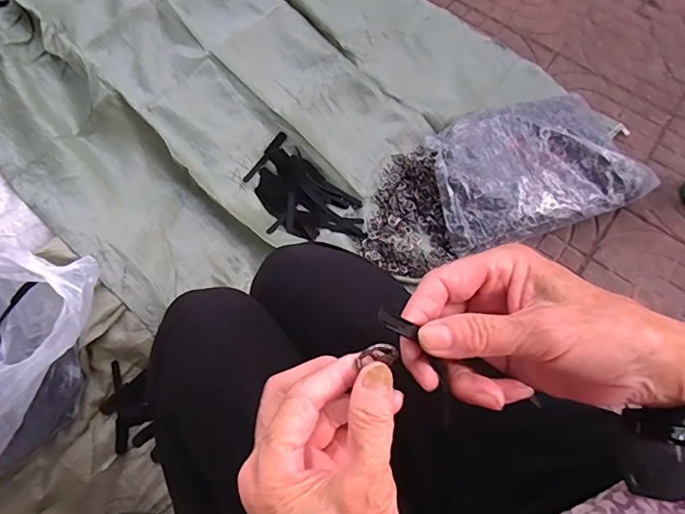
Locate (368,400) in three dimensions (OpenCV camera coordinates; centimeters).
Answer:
(1.2, 6.9, 22.6)

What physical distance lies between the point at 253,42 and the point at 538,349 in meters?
0.854

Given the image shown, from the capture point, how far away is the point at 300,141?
2.783ft

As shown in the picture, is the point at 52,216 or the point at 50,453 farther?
the point at 52,216

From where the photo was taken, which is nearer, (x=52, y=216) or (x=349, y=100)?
(x=52, y=216)

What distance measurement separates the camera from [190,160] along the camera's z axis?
0.818 m

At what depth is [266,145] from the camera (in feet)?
2.767

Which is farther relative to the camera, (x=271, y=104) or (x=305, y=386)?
(x=271, y=104)

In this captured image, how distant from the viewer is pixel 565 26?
1.004 meters

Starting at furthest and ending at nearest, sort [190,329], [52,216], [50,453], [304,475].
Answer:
1. [52,216]
2. [50,453]
3. [190,329]
4. [304,475]

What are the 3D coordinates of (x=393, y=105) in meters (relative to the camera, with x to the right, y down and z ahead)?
(0.094, -0.284, 0.889)

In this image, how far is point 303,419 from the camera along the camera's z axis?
226mm

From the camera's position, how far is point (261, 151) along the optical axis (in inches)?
32.91

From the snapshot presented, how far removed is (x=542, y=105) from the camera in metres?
0.861

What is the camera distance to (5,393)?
486mm

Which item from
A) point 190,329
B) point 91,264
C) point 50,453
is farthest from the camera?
point 50,453

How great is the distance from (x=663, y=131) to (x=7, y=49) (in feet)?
4.057

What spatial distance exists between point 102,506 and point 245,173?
554 millimetres

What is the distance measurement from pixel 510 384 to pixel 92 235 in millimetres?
659

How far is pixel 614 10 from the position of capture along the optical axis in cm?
102.6

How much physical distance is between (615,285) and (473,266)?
686 mm

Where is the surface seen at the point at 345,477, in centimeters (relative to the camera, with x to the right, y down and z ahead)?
(0.1, 9.8, 20.9)
